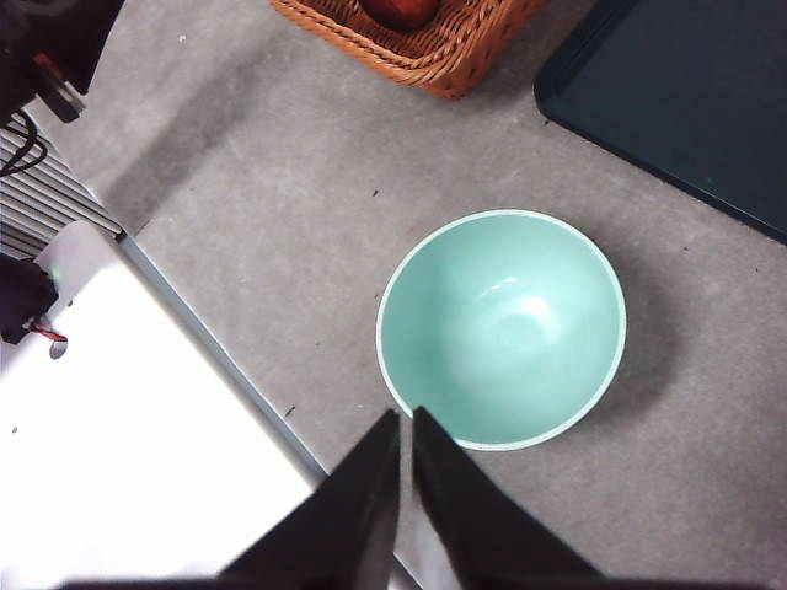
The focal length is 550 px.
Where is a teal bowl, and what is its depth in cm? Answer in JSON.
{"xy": [501, 318], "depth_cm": 31.8}
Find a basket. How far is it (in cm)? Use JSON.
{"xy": [444, 58], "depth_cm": 32.3}
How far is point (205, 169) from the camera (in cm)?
45.4
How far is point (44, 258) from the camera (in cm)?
48.9
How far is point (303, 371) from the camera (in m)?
0.356
